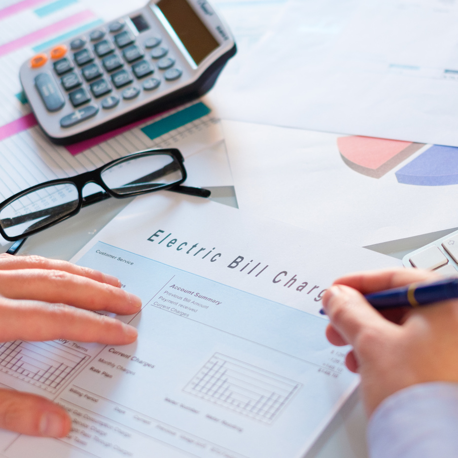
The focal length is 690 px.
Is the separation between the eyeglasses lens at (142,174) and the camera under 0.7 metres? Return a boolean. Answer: true
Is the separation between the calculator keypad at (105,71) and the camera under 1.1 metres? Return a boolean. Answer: true
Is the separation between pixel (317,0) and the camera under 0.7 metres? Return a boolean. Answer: true
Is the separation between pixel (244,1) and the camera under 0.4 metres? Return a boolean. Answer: false
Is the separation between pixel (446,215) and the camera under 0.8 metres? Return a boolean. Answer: true
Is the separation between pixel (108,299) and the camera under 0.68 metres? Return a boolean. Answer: true
